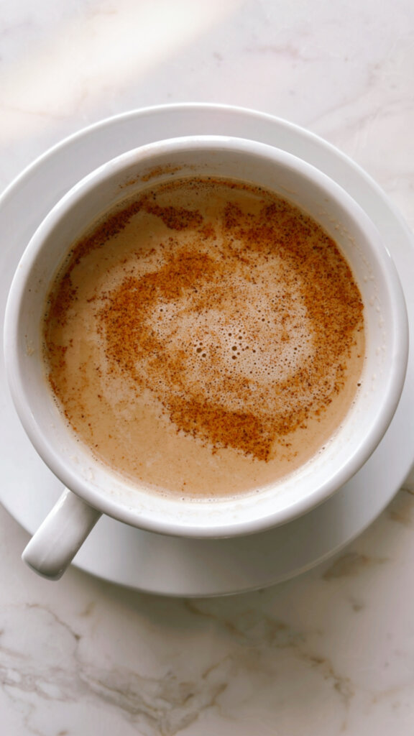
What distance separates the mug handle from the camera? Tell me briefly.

9.2 in from the camera.

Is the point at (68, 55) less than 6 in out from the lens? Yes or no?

No

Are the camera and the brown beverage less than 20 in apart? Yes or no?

Yes

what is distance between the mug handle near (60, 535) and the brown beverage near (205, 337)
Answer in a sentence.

It's about 2.6 in.

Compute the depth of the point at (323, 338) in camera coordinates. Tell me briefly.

About 10.3 in.

